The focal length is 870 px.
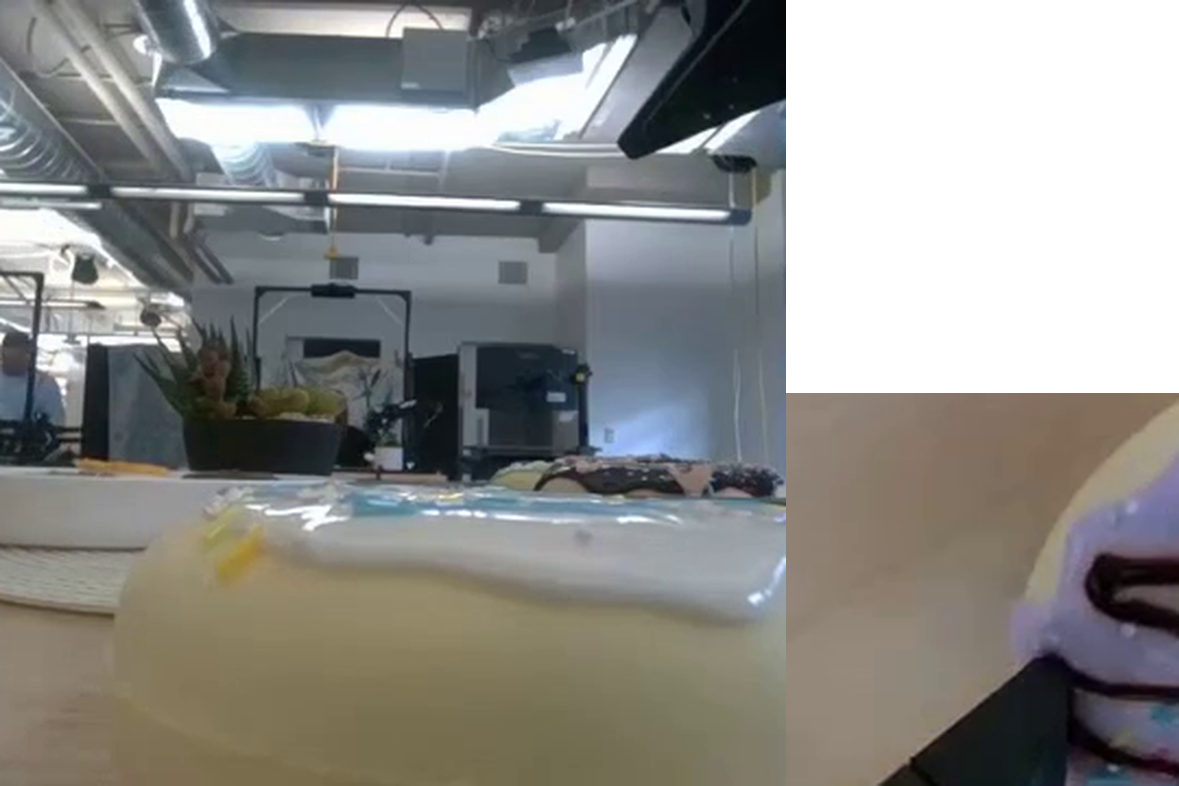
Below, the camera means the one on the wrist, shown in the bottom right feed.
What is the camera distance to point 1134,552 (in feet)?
0.30

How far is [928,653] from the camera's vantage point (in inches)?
5.15

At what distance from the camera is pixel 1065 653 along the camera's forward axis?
0.10m

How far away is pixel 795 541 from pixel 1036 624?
0.04 metres

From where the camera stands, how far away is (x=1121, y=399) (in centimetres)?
10.9

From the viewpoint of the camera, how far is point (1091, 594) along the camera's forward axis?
0.09m

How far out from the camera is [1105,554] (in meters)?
0.09

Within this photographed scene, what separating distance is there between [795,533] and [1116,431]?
1.87 inches

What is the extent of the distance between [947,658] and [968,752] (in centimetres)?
5.6

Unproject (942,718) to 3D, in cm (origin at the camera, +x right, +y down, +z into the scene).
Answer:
(-0.4, 1.2, 8.3)

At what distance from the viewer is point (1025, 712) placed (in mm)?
86

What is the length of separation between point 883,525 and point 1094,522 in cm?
4.0

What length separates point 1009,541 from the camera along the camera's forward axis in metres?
0.12

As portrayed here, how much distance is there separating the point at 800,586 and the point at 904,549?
1.7cm

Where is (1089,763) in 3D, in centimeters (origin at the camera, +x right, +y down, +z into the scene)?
(1.3, 2.0, 10.3)

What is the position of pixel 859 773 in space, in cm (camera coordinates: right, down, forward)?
(-2.0, 3.0, 14.6)

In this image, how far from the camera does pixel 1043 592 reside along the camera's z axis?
98 millimetres

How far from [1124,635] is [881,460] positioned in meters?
0.04
